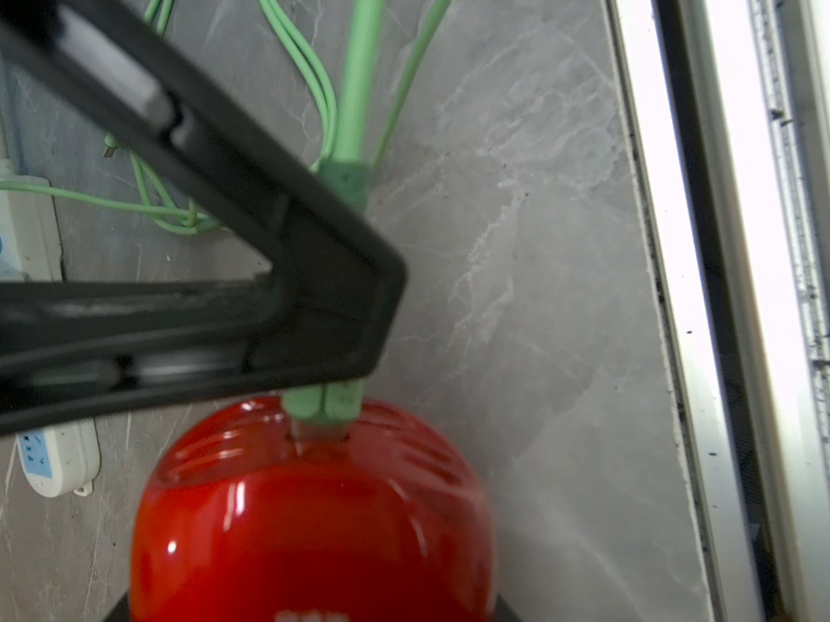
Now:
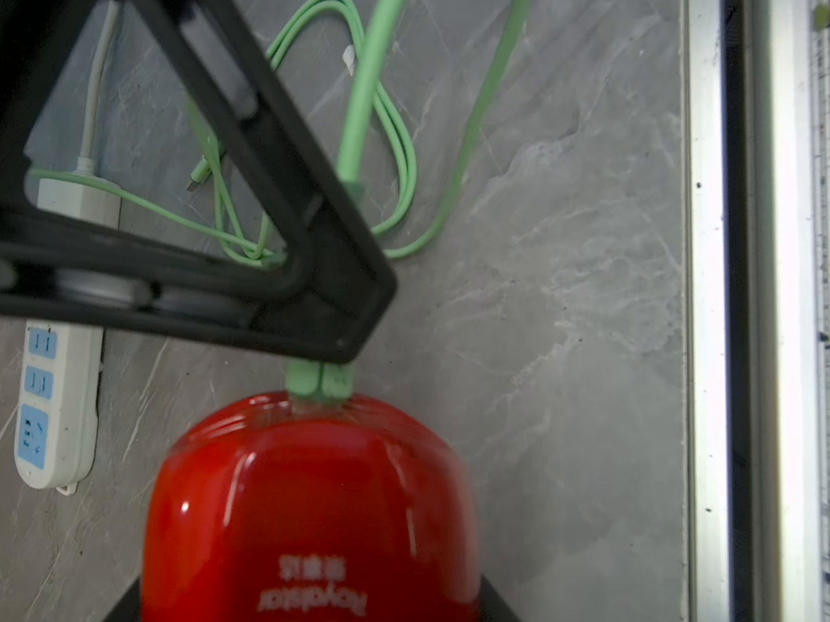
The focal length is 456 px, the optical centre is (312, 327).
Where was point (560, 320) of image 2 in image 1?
[503, 180]
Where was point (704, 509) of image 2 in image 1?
[685, 332]
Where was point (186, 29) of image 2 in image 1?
moved
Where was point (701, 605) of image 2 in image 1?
[697, 427]
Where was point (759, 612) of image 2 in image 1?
[753, 418]
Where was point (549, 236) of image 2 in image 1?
[473, 93]
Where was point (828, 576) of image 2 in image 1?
[817, 362]
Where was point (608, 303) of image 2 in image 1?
[548, 147]
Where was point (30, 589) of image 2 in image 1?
[80, 590]
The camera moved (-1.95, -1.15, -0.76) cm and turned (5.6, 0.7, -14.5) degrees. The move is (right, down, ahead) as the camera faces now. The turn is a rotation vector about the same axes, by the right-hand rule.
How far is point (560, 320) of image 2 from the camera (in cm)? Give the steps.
Match in image 1: (503, 180)
Lens distortion: small, but non-square pixels can throw off triangulation
Estimated depth ≈ 16.3 cm
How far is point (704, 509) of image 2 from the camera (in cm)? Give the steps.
Match in image 1: (685, 332)
Lens distortion: small, but non-square pixels can throw off triangulation
Estimated depth ≈ 14.2 cm
